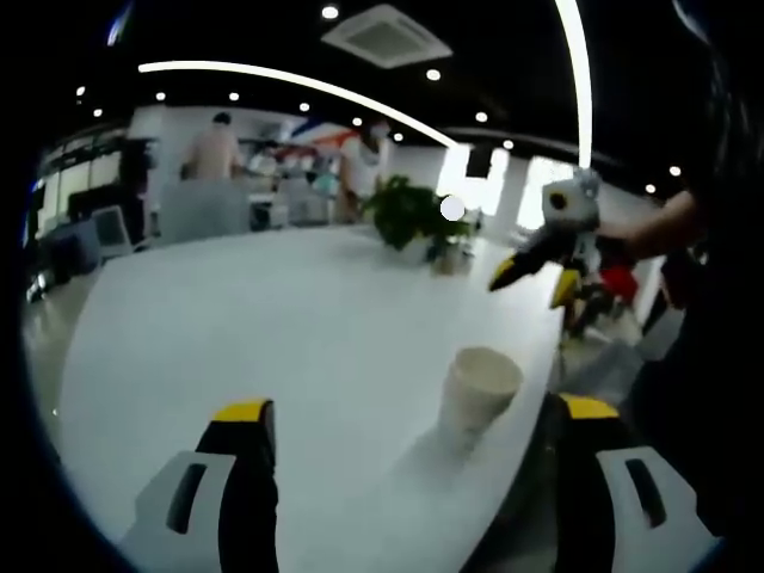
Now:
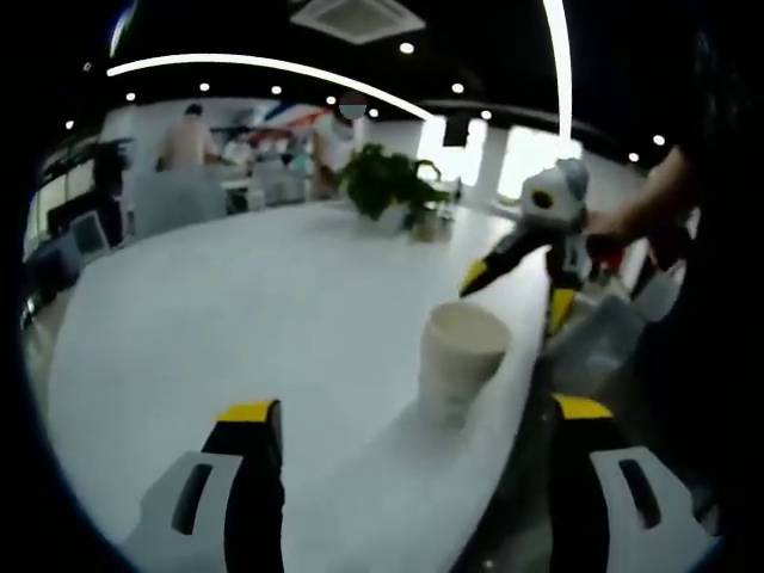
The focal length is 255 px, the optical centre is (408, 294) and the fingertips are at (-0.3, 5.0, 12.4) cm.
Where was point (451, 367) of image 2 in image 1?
[469, 404]
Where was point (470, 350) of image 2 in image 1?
[488, 390]
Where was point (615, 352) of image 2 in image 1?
[621, 388]
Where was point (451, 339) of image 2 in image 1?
[472, 381]
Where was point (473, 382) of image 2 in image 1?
[487, 416]
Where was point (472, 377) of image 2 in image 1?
[487, 412]
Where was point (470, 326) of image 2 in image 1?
[490, 370]
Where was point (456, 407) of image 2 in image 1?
[470, 437]
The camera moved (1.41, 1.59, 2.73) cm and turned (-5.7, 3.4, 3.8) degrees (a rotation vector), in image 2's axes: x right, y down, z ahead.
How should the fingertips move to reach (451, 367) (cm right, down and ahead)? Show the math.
In image 1: (469, 404)
Lens distortion: small
Without the rotation = (469, 404) rotated by (5.7, -3.4, -3.8) degrees = (457, 370)
Shift in x = 457 − 451 = 6 px, too small to triangulate
Estimated depth ≈ 18.9 cm
Right of the camera ≈ 3.3 cm
Down from the camera ≈ 5.6 cm
Offset = (right, down, depth) − fingertips = (3.3, 5.6, 18.9) − (-0.3, 5.0, 12.4) = (3.6, 0.6, 6.5) cm
Is that point where the fingertips would close? no
